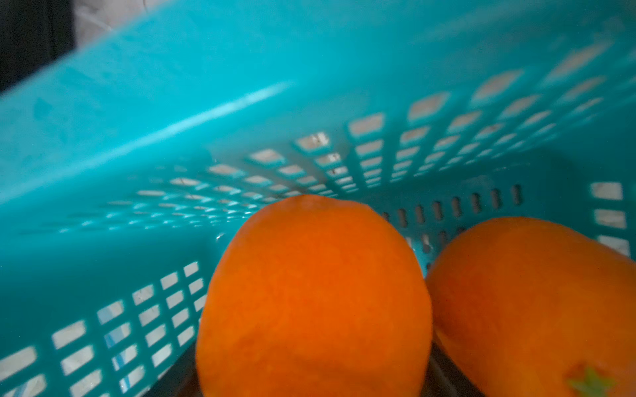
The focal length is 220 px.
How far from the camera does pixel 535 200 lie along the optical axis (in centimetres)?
10.6

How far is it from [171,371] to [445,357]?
0.083 meters

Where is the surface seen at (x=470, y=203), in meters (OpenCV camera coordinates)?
(0.080, 0.003, 0.113)

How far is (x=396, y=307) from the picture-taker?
0.061m

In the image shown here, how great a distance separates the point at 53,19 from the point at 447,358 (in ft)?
0.909

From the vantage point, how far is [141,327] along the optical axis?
11.0cm

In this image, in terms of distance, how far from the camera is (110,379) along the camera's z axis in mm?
97

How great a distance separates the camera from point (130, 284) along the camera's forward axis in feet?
0.352

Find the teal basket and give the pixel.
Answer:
[172,103]

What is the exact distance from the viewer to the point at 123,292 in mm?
105

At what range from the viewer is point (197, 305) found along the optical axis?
0.136 m

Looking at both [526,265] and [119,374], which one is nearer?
[526,265]

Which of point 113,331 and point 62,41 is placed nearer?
point 113,331

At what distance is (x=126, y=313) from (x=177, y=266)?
0.028 m

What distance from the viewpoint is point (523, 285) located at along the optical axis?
0.244 ft

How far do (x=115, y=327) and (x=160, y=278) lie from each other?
0.081ft

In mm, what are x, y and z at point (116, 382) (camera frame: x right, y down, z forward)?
(-88, 77, 99)

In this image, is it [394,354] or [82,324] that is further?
[82,324]
